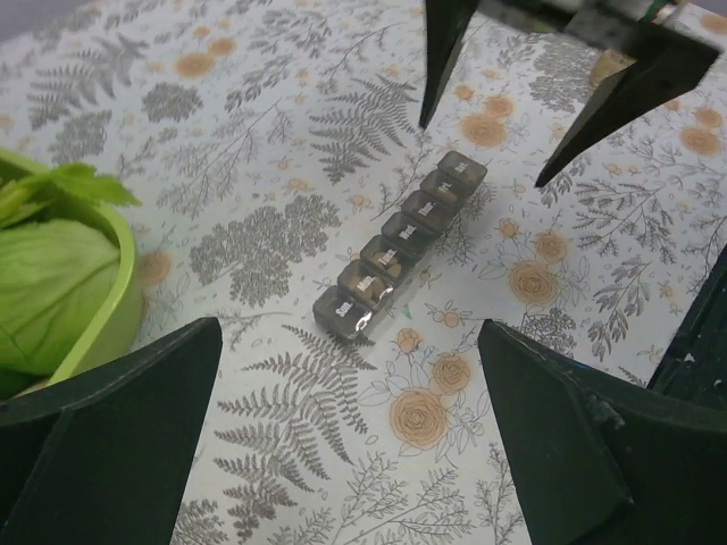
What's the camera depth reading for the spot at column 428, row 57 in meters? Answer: The depth is 0.263 m.
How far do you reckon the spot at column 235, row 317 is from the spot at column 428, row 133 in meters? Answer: Just about 0.256 m.
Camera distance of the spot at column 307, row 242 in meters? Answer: It's roughly 0.375 m from the lens.
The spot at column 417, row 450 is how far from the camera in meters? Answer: It's about 0.299 m away.
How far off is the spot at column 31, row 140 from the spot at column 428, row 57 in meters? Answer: About 0.388 m, straight-line.
